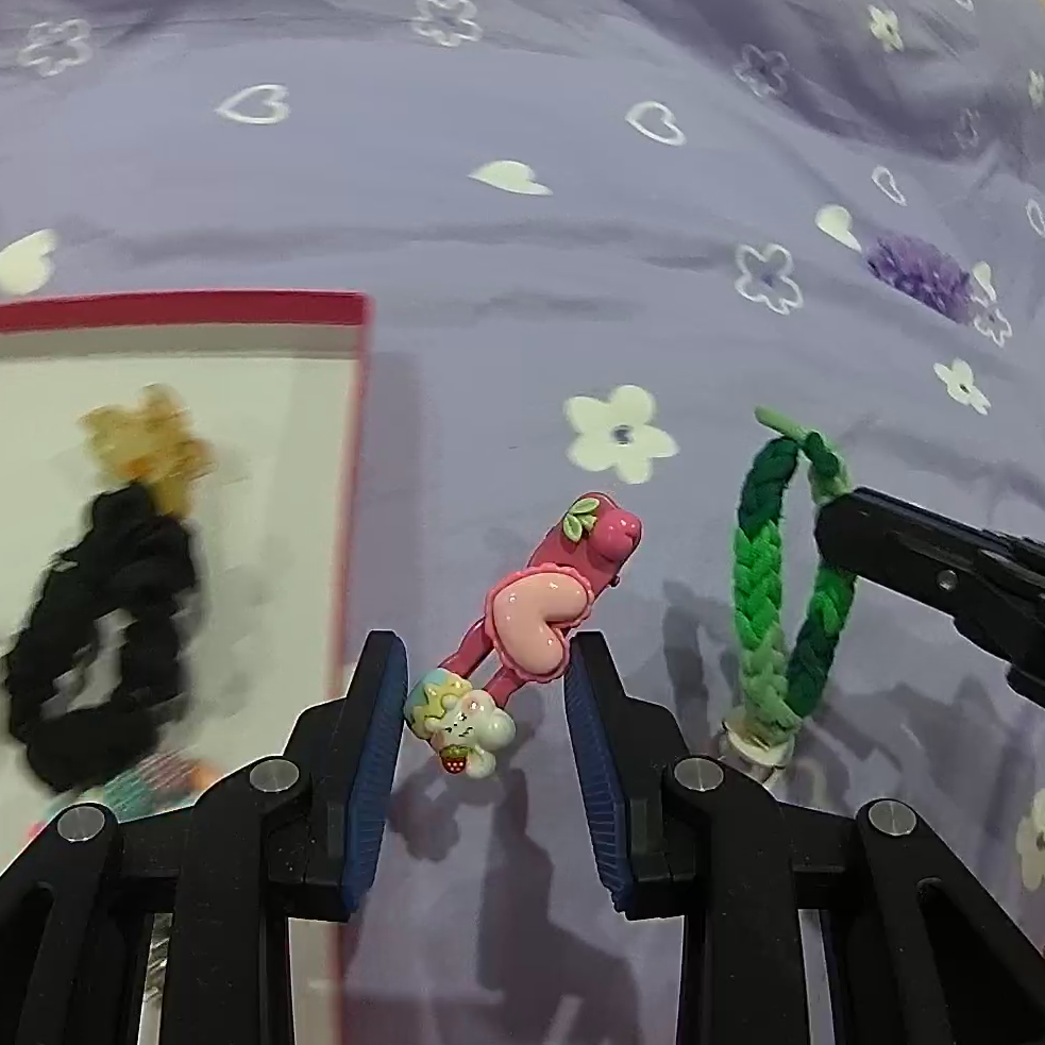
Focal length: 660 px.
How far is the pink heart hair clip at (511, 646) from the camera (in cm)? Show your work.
Real size ≈ 5.9 cm
Endpoints: (437, 753), (614, 502)
Apparent size = √((614 - 437)² + (753 - 502)²) = 307 px
Depth = focal length × real size / apparent size = 660 × 5.9 / 307 = 12.7 cm
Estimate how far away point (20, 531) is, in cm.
18.6
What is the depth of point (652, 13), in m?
0.375
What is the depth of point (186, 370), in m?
0.231
